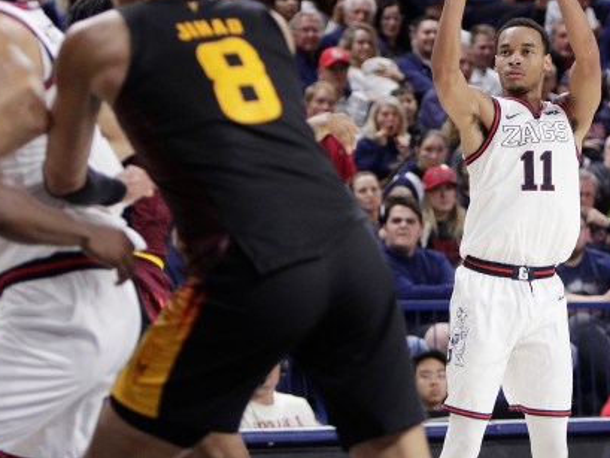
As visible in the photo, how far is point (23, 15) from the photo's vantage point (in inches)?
224

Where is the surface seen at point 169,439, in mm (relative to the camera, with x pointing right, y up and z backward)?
(-347, -539, -4816)

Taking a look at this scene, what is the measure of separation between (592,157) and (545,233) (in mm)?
6440

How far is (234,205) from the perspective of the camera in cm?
483

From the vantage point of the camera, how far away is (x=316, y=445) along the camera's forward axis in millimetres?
10196

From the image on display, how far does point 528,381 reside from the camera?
8.90m

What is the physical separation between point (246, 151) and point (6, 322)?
112 centimetres

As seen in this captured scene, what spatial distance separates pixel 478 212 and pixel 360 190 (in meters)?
3.66

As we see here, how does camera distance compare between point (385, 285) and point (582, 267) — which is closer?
point (385, 285)

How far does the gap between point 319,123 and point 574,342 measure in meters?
6.17

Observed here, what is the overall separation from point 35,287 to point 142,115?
3.04ft

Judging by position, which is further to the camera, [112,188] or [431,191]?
[431,191]

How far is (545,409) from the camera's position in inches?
348

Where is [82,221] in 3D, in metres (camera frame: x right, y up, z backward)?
(-0.60, 0.02, -5.10)

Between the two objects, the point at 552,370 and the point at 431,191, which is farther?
the point at 431,191

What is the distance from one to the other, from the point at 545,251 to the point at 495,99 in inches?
31.5

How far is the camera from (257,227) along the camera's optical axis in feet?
15.8

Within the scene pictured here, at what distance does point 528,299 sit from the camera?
8856mm

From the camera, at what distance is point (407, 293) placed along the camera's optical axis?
1168cm

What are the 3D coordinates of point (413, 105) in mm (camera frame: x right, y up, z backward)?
(883, 1005, -15182)

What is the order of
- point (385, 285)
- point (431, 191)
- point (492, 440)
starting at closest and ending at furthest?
point (385, 285) < point (492, 440) < point (431, 191)

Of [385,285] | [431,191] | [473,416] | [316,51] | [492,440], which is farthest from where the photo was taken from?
[316,51]

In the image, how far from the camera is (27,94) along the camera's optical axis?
17.9 ft
